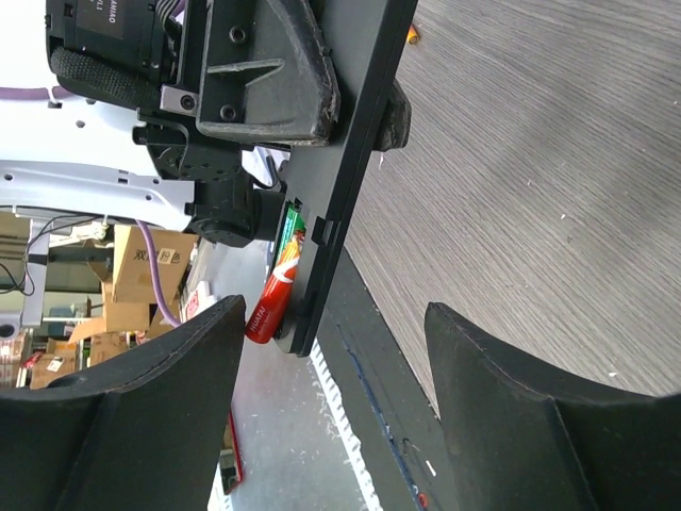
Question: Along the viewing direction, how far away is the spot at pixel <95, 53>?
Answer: 0.212 meters.

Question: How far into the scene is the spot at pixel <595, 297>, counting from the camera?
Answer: 0.235 meters.

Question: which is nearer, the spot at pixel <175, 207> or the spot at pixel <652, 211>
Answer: The spot at pixel <652, 211>.

